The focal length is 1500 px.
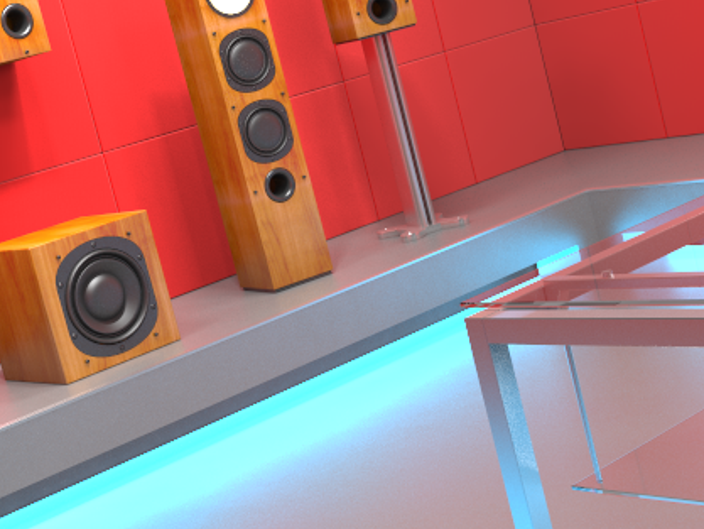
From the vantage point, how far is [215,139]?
4.35m

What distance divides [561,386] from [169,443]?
106cm

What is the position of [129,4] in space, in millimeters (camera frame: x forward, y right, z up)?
(4620, -695, 811)

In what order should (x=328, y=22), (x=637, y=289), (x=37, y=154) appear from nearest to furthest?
1. (x=637, y=289)
2. (x=37, y=154)
3. (x=328, y=22)

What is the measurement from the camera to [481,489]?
3.01 meters

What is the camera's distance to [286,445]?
3667mm

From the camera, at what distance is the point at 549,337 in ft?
4.35

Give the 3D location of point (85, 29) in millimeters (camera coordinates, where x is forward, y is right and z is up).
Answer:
(4517, -814, 716)

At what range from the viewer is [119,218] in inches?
152

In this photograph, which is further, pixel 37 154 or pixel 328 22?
pixel 328 22

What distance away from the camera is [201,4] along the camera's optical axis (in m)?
4.18

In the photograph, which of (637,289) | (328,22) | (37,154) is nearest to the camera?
(637,289)

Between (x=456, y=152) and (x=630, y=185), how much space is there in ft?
3.29

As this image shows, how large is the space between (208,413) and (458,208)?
1.38 metres

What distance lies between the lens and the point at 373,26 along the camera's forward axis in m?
4.55

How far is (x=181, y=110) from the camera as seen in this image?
4733 mm

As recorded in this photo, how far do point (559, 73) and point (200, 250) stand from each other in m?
1.76

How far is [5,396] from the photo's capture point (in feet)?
12.5

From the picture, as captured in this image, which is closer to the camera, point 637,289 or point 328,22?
point 637,289

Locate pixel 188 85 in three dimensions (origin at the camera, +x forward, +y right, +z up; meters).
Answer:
(4.40, -0.49, 0.53)

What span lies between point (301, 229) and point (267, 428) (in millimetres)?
718

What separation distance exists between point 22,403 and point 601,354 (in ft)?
4.73
